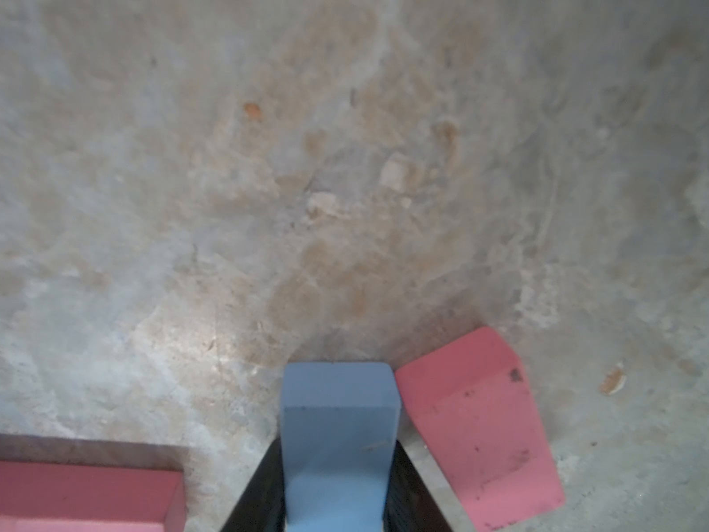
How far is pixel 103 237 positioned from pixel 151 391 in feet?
0.135

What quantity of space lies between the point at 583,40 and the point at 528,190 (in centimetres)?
2.6

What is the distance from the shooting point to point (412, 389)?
7.7 cm

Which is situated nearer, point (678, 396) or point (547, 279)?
point (547, 279)

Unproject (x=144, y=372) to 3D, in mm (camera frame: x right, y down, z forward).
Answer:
(-57, 27, 75)

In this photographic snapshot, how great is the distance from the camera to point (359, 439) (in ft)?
0.231

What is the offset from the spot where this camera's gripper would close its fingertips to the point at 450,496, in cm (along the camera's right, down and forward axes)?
(4.2, 2.5, 1.9)

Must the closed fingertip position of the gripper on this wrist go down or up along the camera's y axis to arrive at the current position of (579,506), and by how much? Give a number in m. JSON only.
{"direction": "down", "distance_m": 0.035}

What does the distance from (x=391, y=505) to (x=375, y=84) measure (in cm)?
9.4

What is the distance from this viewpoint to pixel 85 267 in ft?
0.206

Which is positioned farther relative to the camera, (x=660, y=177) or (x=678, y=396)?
(x=678, y=396)

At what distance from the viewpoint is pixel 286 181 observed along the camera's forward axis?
2.47 inches

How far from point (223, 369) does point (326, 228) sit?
0.150ft

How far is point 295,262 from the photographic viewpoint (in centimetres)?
6.9

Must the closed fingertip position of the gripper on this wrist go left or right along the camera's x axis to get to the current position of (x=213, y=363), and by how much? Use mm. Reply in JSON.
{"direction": "left", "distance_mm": 31}

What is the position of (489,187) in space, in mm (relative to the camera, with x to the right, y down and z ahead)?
(30, -16, 70)

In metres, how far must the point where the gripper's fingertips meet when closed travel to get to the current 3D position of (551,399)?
0.070

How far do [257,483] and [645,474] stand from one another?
14.5 cm

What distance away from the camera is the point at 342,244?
70mm

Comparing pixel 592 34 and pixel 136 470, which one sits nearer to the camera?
pixel 592 34

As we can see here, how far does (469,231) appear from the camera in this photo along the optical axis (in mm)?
73

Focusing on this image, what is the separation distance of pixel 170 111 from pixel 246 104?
0.014 meters

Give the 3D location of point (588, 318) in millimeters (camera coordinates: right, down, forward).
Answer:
(64, 14, 87)

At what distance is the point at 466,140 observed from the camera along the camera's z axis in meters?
0.065

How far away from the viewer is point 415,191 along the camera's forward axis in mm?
67
